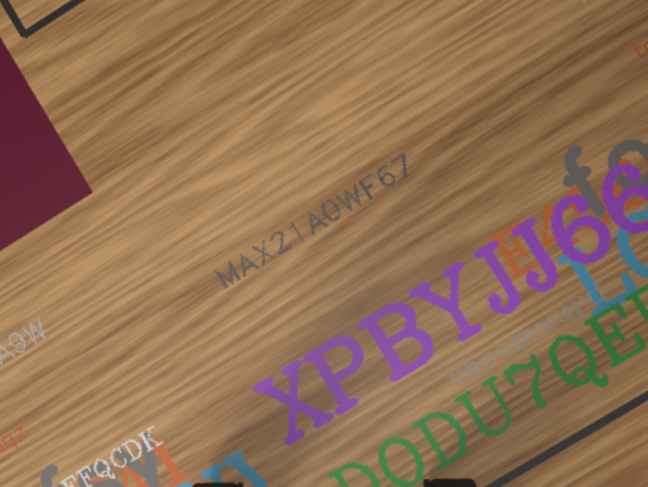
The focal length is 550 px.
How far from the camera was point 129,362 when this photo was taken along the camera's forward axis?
0.475 ft

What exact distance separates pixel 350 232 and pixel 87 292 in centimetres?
7.1

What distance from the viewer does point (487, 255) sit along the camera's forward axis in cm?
14.0

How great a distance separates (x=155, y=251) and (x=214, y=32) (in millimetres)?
59

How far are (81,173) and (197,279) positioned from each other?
4.2cm

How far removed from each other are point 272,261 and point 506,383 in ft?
0.219

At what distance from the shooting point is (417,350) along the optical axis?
5.54 inches

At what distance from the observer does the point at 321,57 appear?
5.64 inches

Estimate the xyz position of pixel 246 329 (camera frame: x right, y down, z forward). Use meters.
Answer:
(-0.020, 0.022, 0.143)

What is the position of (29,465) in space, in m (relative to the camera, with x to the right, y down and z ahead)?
(-0.077, 0.058, 0.146)

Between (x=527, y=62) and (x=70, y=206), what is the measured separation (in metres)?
0.124

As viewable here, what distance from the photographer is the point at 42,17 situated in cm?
14.8

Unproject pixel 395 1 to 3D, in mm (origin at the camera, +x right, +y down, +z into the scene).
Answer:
(18, -62, 142)

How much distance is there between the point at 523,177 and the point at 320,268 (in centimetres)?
5.6

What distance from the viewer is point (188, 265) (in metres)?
0.144

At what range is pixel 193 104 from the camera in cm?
14.5

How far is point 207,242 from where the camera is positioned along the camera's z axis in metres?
0.144

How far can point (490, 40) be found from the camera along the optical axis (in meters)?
0.141
